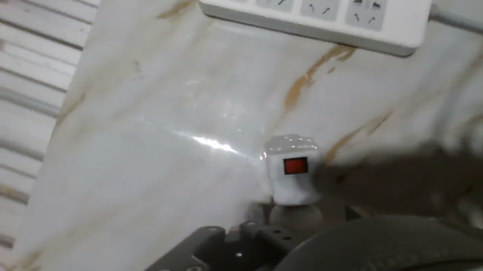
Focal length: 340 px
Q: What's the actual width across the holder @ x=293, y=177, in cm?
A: 3.8 cm
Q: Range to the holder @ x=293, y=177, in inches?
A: 10.4 in
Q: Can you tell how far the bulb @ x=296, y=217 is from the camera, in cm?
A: 28.5 cm
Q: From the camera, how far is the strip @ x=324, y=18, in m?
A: 0.314 m
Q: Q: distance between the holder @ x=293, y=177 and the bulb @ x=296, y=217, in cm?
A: 4.1 cm
